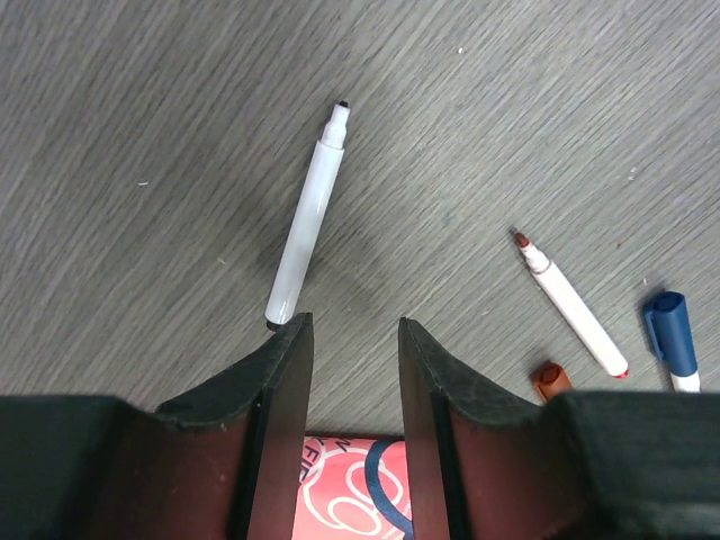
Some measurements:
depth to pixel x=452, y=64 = 13 centimetres
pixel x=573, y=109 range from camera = 14 centimetres
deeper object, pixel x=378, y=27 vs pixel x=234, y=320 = pixel x=234, y=320
